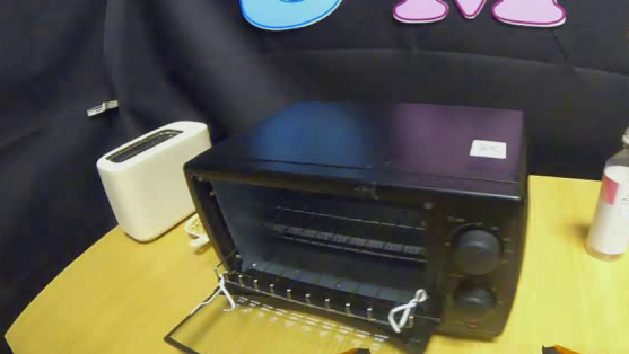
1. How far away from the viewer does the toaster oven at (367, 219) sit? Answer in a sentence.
The toaster oven at (367, 219) has a depth from the camera of 44.4 cm.
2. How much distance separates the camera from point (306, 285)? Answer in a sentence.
Measured from the camera, point (306, 285) is 38.0 cm away.
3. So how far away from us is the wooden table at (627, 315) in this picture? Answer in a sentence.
The camera is separated from the wooden table at (627, 315) by 25.8 cm.
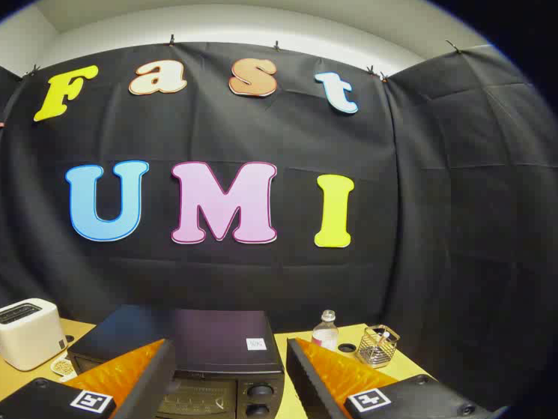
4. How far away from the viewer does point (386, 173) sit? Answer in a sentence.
Point (386, 173) has a depth from the camera of 106.6 cm.
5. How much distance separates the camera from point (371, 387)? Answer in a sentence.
Measured from the camera, point (371, 387) is 7.1 cm away.
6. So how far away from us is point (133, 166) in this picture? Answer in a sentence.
The camera is separated from point (133, 166) by 73.9 cm.
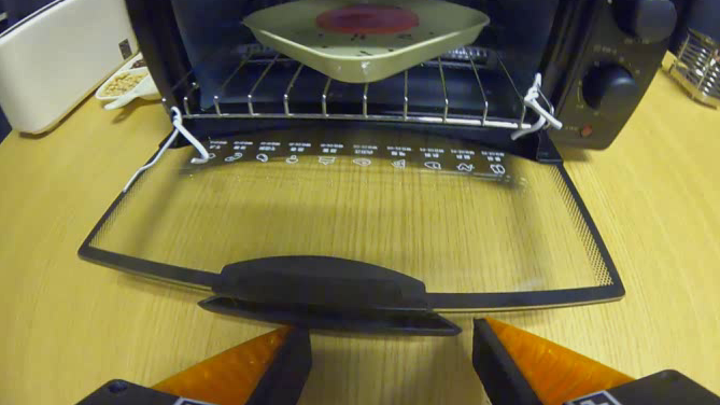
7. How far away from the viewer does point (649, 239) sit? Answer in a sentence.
Point (649, 239) has a depth from the camera of 18.0 cm.
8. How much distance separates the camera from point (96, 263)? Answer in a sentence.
Measured from the camera, point (96, 263) is 17.7 cm away.
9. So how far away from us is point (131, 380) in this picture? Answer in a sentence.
The camera is separated from point (131, 380) by 13.8 cm.
